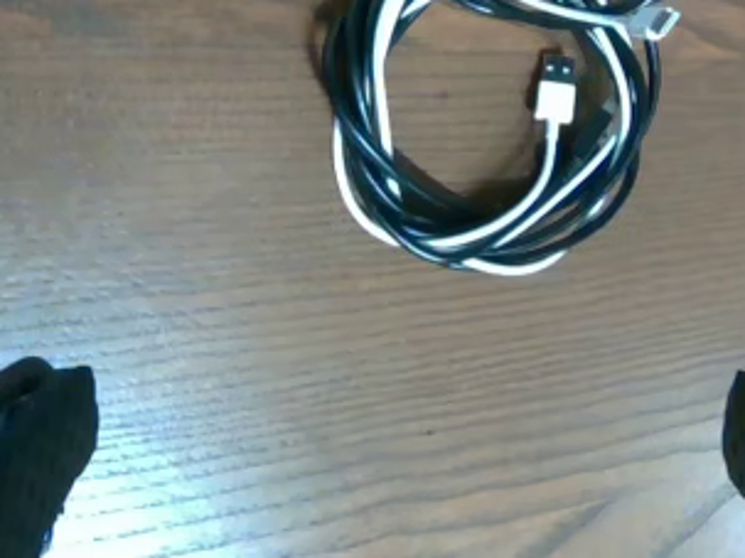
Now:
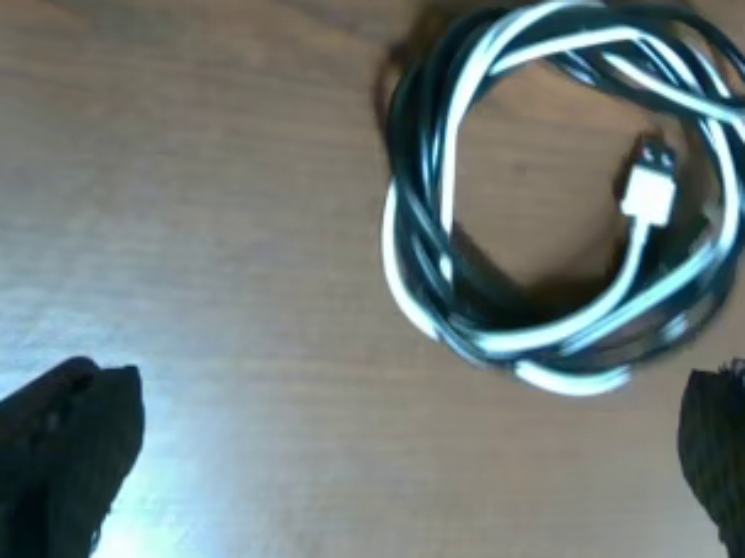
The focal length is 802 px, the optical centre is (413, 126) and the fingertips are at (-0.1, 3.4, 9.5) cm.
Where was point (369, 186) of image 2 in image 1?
[317, 129]
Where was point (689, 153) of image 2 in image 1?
[584, 60]
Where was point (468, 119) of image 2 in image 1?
[390, 58]
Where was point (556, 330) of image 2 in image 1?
[496, 226]
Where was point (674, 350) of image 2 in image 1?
[597, 225]
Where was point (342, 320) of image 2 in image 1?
[315, 244]
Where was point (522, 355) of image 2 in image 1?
[471, 251]
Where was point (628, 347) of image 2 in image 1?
[558, 230]
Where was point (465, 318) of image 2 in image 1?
[418, 227]
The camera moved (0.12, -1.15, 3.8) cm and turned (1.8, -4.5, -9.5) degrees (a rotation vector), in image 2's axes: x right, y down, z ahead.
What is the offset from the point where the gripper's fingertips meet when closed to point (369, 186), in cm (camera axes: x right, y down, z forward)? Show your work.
In image 1: (317, 129)
Lens distortion: small
With the camera's turn undone = (317, 129) rotated by (-1.8, 4.5, 9.5) degrees = (379, 143)
Parallax in y = 143 - 186 = -43 px
Pixels from centre = 143 - 126 = 17 px
Depth = (focal length × move down - pixels from centre × move ahead) / parallax = (802 × (-1.15) - 17 × 3.8) / (-43) = (-922.3 - 64.6) / (-43) = -986.9 / (-43) = 23.0 cm
Right of the camera = (x - centre x) × depth / focal length = (369 - 413) × 23.0 / 802 = -1.3 cm
Down from the camera = (y - centre y) × depth / focal length = (186 - 126) × 23.0 / 802 = 1.7 cm
From the fingertips = (right, down, depth) - fingertips = (-1.3, 1.7, 23.0) - (-0.1, 3.4, 9.5) = (-1.2, -1.7, 13.5) cm
If I closed now, would that point be between the fingertips? no
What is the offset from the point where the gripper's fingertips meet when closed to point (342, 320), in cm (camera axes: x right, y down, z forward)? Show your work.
In image 1: (315, 244)
Lens distortion: small
With the camera's turn undone = (315, 244) rotated by (-1.8, 4.5, 9.5) degrees = (358, 256)
Parallax in y = 256 - 320 = -64 px
Pixels from centre = 256 - 126 = 130 px
Depth = (focal length × move down - pixels from centre × move ahead) / parallax = (802 × (-1.15) - 130 × 3.8) / (-64) = (-922.3 - 494) / (-64) = -1416.3 / (-64) = 22.1 cm
Right of the camera = (x - centre x) × depth / focal length = (342 - 413) × 22.1 / 802 = -2.0 cm
Down from the camera = (y - centre y) × depth / focal length = (320 - 126) × 22.1 / 802 = 5.3 cm
From the fingertips = (right, down, depth) - fingertips = (-2.0, 5.3, 22.1) - (-0.1, 3.4, 9.5) = (-1.9, 1.9, 12.6) cm
If I closed now, would that point be between the fingertips? no
